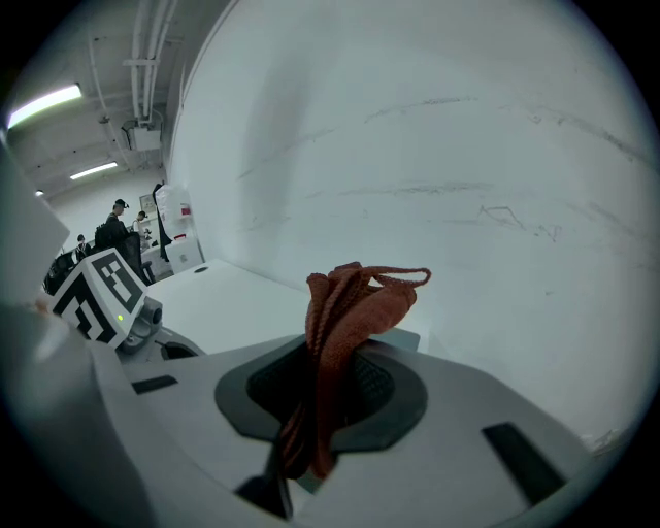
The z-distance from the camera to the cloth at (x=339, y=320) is 8.7 cm.
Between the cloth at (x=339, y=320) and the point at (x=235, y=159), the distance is 55.5 cm.
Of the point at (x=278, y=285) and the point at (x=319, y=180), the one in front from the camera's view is the point at (x=319, y=180).
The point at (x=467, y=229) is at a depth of 15.0 cm.
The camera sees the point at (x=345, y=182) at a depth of 22.7 cm.
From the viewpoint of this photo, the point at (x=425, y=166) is 15.7 cm away.
